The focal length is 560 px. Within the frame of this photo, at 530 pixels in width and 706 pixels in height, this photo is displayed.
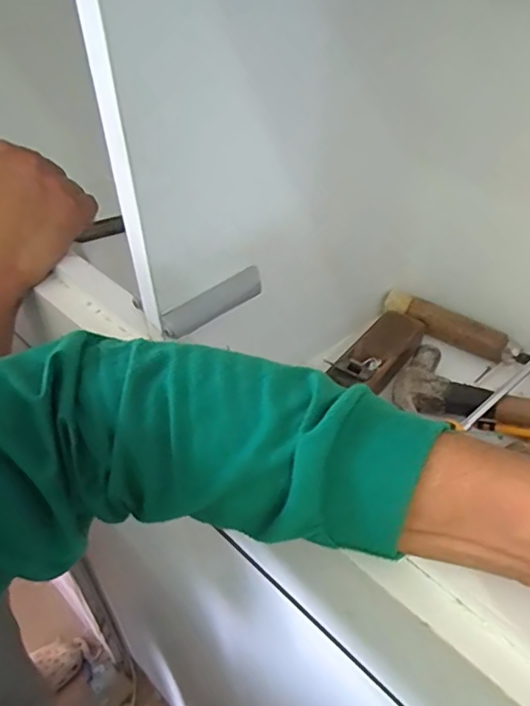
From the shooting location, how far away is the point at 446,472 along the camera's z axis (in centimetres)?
21.3

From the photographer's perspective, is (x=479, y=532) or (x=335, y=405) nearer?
(x=479, y=532)

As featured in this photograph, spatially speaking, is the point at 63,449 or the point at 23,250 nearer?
the point at 63,449

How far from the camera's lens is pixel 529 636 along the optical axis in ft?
0.777

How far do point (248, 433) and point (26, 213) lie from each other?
0.906 feet

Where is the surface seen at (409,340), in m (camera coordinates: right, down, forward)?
(0.125, -0.008, 0.482)

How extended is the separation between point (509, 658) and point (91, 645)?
1.426 meters

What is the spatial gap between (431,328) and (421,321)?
0.012m

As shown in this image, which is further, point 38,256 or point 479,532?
point 38,256

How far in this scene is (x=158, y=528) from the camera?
1234 millimetres

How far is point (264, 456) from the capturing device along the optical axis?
238mm

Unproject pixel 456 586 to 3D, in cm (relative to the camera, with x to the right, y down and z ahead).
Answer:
(9.2, 11.2, 25.6)

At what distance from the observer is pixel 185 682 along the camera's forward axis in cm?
125.6

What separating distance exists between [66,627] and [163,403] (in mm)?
1417

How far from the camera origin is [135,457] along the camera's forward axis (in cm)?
25.3

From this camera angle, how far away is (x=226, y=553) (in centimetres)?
126.0

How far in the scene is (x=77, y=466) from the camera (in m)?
0.265

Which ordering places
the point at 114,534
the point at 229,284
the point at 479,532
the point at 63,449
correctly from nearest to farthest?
the point at 479,532 → the point at 63,449 → the point at 229,284 → the point at 114,534

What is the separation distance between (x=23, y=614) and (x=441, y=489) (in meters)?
1.449

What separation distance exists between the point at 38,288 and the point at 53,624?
4.160 feet

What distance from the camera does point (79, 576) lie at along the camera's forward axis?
1.248 m

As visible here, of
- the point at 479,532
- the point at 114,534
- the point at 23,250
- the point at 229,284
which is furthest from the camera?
the point at 114,534

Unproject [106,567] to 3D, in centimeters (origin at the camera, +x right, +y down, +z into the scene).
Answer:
(-35.4, 48.8, 124.9)
